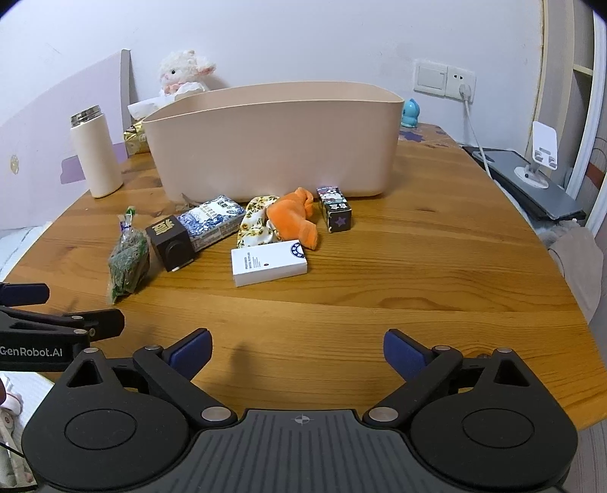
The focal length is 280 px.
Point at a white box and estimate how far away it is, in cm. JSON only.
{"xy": [268, 262], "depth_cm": 21.9}
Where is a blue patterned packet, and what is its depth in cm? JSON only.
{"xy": [213, 220], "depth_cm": 25.6}
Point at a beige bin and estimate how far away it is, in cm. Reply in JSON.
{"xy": [273, 151], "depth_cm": 26.3}
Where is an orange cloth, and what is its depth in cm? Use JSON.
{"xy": [294, 218], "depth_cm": 24.1}
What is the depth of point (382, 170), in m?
0.28
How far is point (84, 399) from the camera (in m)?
0.05
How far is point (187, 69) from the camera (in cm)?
51.1
